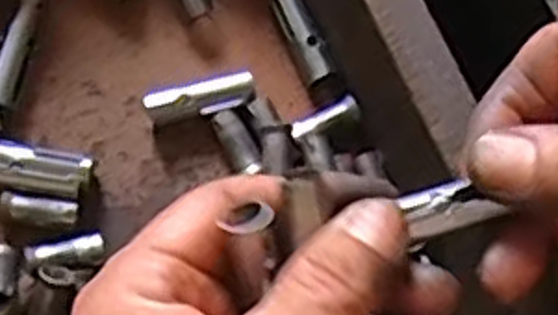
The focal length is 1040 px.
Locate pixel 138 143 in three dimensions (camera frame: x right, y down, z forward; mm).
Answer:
(-47, -5, 346)

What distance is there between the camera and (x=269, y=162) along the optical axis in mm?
333

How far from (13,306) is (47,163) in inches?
1.85

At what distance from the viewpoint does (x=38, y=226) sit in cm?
32.7

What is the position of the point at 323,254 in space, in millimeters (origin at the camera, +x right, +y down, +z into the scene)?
(10, 22, 234)

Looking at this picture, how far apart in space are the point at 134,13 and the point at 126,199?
6.7 cm

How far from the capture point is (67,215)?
32.8 centimetres

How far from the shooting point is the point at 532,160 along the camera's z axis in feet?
0.807

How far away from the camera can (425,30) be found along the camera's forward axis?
12.15 inches

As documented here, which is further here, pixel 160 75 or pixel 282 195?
pixel 160 75

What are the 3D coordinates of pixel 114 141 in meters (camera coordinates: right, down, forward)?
(-0.055, -0.005, 0.345)

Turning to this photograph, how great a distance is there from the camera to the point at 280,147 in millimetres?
332

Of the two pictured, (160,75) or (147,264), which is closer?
(147,264)

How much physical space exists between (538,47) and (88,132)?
15.2 cm

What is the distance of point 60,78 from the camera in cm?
35.0

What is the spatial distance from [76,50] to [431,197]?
0.152m

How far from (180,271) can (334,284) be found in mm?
37

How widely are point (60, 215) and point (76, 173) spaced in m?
0.015

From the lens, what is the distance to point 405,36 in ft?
1.006

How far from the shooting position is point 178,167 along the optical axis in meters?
0.345
